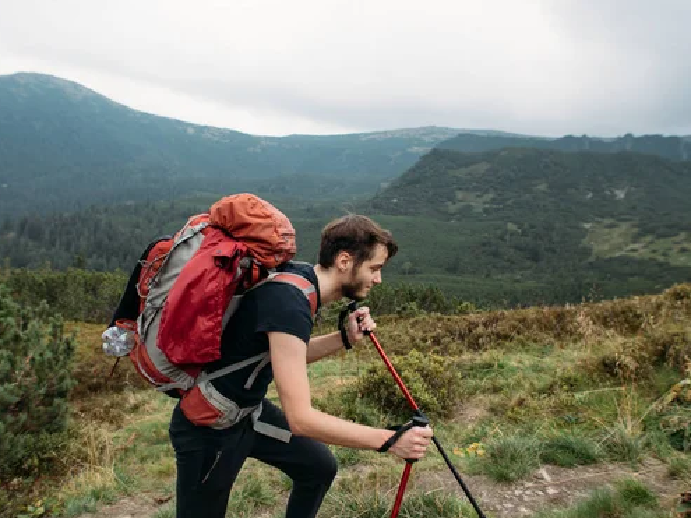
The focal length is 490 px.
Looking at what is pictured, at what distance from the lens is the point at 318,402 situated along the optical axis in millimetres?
6211

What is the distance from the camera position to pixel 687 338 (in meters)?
5.84

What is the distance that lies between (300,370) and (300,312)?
246mm

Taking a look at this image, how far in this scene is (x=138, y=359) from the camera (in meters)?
2.30

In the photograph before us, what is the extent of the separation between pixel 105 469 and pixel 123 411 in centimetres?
400

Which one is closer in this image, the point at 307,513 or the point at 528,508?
the point at 307,513

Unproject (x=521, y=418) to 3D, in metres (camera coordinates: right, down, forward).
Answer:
(1.80, 1.64, 5.07)

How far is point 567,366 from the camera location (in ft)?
21.4

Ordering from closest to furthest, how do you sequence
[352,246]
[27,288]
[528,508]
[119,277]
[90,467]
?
1. [352,246]
2. [528,508]
3. [90,467]
4. [27,288]
5. [119,277]

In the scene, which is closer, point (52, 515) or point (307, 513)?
point (307, 513)

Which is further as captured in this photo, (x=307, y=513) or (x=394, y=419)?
(x=394, y=419)

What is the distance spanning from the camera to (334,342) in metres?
2.91

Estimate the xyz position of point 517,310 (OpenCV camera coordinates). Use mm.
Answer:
(3933, 1199, 11399)

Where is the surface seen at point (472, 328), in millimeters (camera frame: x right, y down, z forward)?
(2554, 1420, 9959)

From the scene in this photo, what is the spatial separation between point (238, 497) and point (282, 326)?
277 cm

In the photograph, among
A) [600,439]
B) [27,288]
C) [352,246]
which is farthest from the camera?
[27,288]

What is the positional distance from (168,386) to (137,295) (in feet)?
1.73

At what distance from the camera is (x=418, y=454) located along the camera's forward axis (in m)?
2.17

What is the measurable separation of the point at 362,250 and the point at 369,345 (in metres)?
8.67

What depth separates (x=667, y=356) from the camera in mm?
5611

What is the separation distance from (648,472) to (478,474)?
1.20m

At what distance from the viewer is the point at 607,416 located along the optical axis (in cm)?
466

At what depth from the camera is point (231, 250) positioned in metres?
2.07
